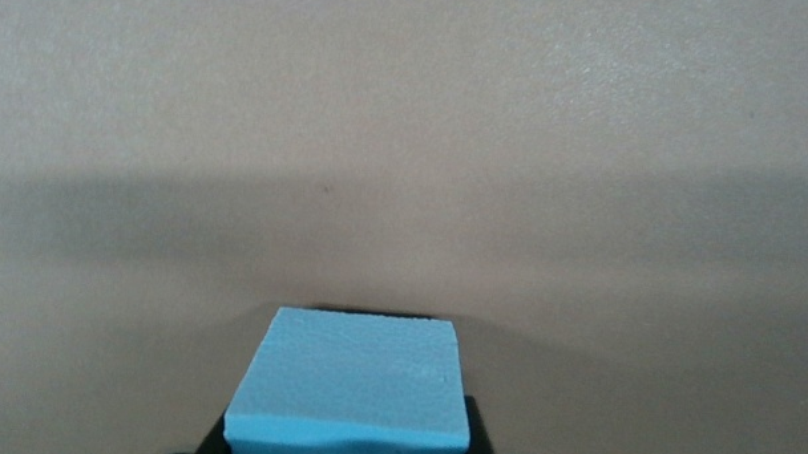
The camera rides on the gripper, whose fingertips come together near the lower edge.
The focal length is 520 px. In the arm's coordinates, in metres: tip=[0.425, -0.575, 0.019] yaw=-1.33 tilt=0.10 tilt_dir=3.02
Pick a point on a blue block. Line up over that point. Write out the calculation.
Blue block: pixel (346, 433)
Going straight down, the gripper lands at: (354, 440)
Error right in the picture: about 0.002 m
Error up in the picture: about 0.024 m
Picture right, in the arm's axes = (cos(yaw), sin(yaw)) = (cos(-1.33), sin(-1.33)) = (0.238, -0.971)
Picture up, in the arm's axes = (-sin(yaw), cos(yaw)) = (0.971, 0.238)
Move = error right * picture right + error up * picture up = 0.002 * (0.238, -0.971) + 0.024 * (0.971, 0.238) = (0.024, 0.004) m
Target = tip + move = (0.425, -0.575) + (0.024, 0.004) = (0.449, -0.571) m
Length of the move = sqrt(0.024^2 + 0.004^2) = 0.024 m
Lined up before moving (within 0.02 m)? 0.024 >= 0.02, so no
